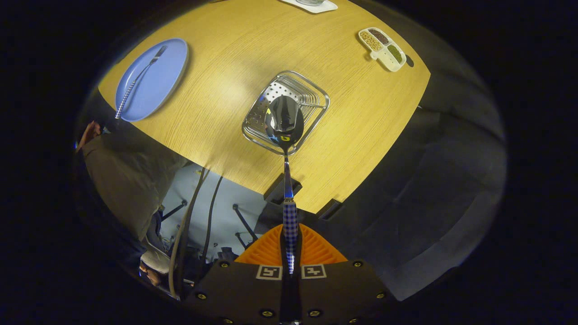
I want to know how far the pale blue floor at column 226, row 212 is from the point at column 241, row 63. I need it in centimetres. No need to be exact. 140cm
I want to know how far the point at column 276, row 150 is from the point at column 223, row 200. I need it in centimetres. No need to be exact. 113cm
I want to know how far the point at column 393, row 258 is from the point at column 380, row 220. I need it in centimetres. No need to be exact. 27cm
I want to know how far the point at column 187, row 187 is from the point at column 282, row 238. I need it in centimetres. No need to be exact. 132cm
